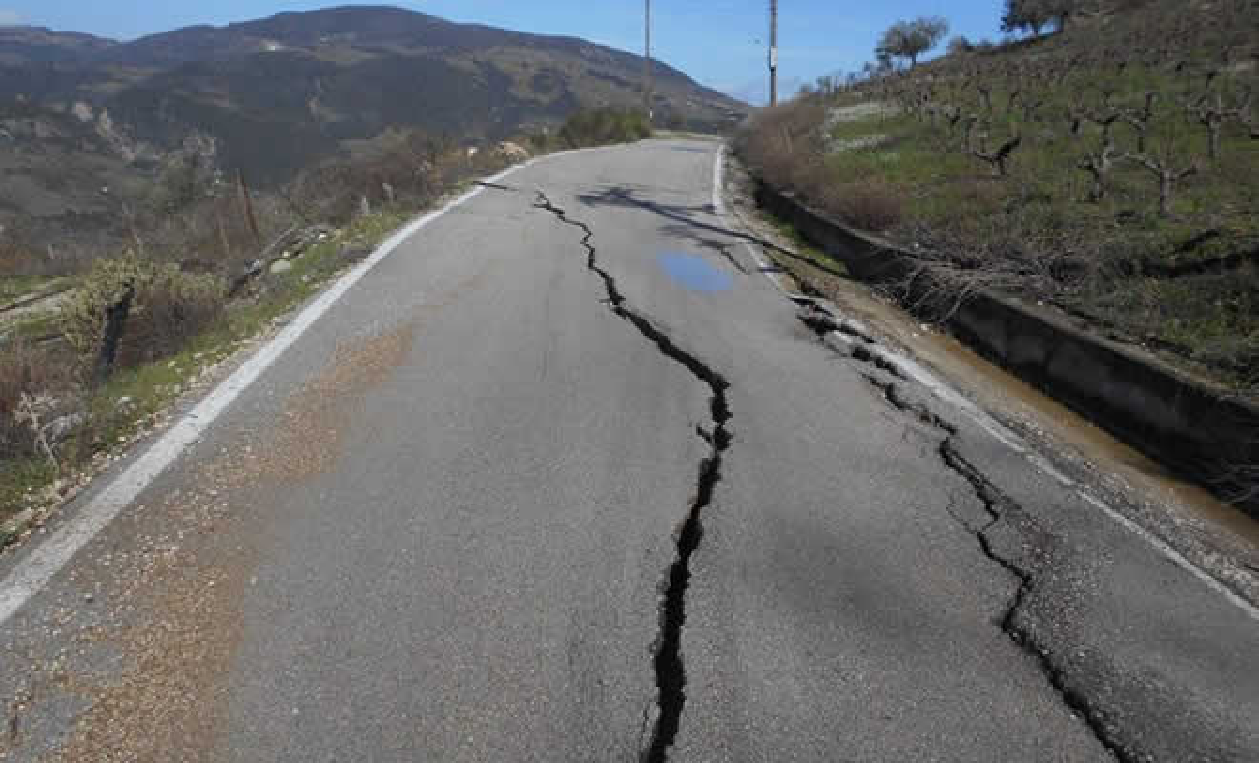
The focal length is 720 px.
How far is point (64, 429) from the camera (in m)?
3.812
